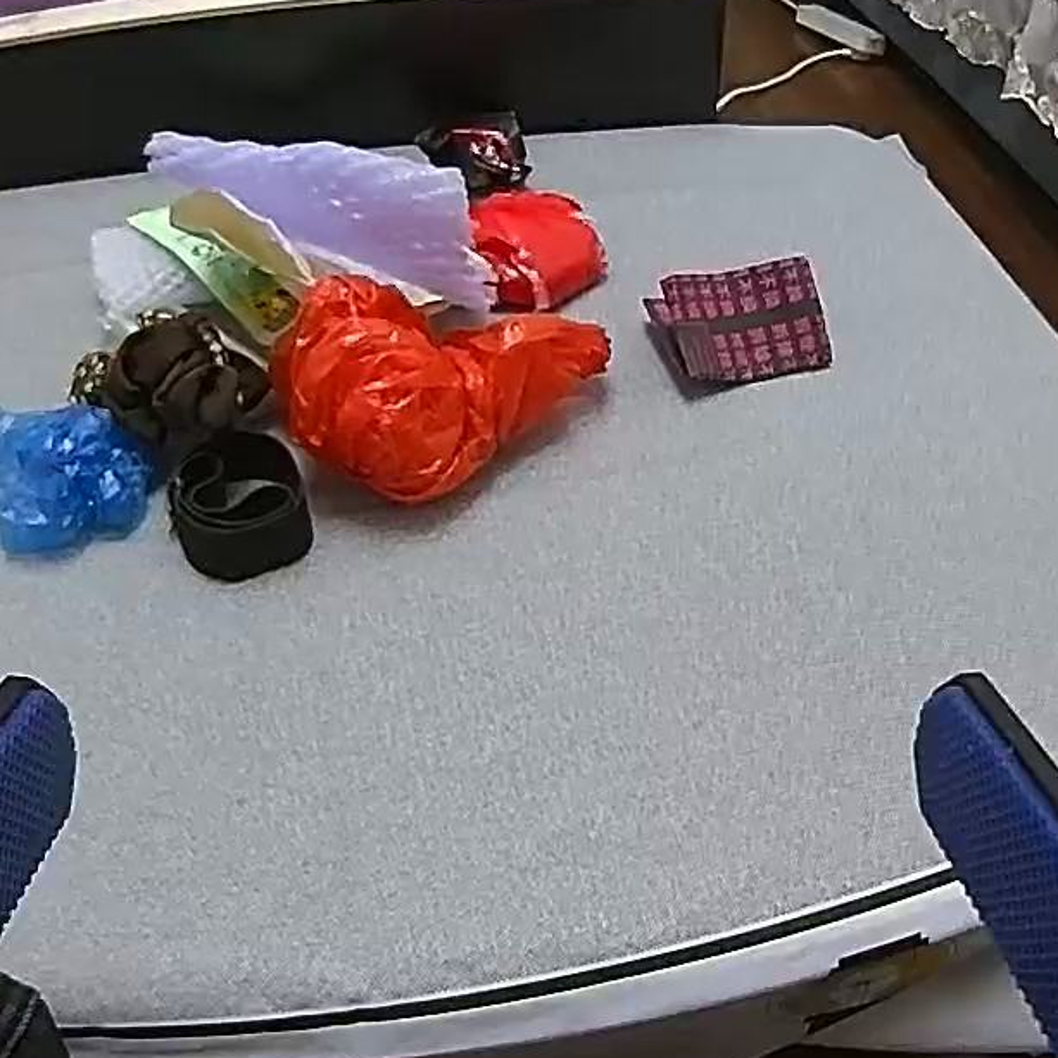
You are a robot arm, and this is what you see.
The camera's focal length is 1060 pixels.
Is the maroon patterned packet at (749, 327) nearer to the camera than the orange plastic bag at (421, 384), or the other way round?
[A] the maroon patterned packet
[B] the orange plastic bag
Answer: B
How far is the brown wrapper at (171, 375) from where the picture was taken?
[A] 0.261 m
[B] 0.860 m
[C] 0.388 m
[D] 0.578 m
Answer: C
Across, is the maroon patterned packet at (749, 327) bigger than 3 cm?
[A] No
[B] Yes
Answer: B
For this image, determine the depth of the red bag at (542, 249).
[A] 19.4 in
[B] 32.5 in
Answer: A
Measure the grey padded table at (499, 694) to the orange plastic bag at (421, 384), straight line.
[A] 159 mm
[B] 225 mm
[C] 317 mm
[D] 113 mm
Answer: D
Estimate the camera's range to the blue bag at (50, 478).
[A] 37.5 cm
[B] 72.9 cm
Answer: A
